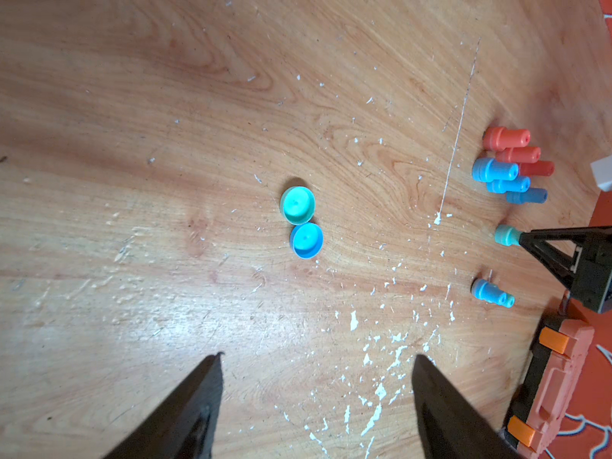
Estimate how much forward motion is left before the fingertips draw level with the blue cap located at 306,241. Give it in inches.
About 4.4 inches.
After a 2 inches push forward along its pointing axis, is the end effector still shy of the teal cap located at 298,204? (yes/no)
Yes.
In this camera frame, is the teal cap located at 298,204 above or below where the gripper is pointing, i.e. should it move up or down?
Up.
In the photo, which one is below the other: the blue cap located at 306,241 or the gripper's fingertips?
The gripper's fingertips.
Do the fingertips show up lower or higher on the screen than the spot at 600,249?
Lower.
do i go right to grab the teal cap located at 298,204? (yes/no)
No.
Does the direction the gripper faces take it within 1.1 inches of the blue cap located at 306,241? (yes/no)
Yes.
